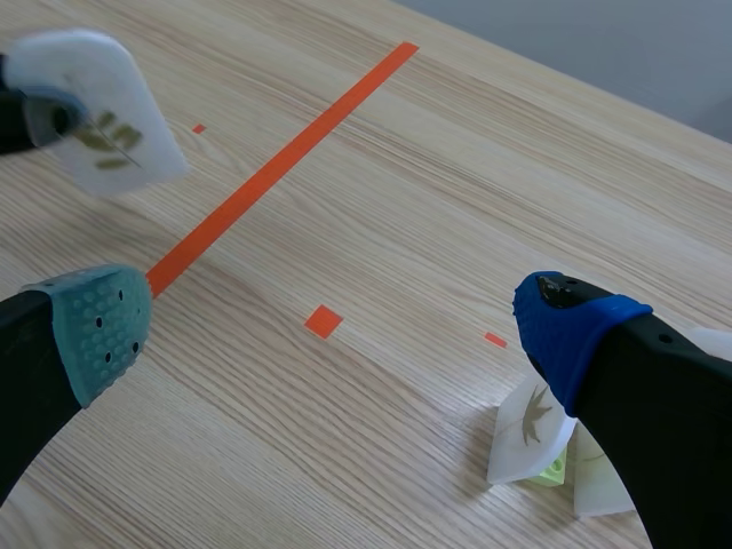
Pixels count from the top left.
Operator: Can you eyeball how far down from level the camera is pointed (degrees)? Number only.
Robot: 59
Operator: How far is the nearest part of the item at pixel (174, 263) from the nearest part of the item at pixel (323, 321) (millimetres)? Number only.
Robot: 96
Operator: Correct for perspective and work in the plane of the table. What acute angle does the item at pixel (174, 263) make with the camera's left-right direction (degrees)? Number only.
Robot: 57
